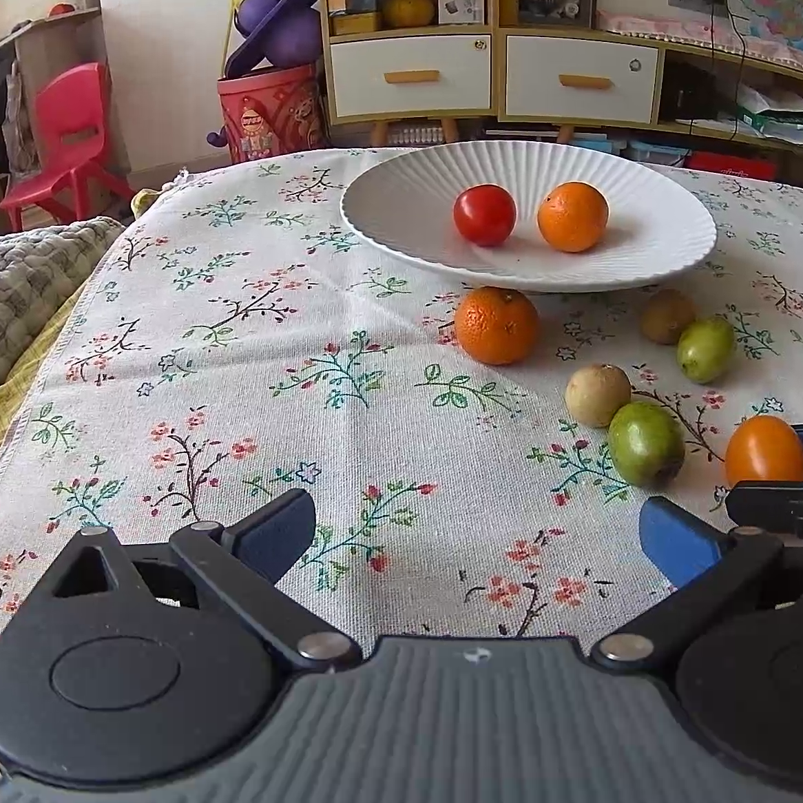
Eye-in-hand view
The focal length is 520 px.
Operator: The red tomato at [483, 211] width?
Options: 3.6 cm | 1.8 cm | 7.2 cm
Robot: 3.6 cm
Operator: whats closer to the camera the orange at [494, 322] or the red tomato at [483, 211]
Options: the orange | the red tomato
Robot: the orange
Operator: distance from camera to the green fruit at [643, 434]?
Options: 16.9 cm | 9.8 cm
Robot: 16.9 cm
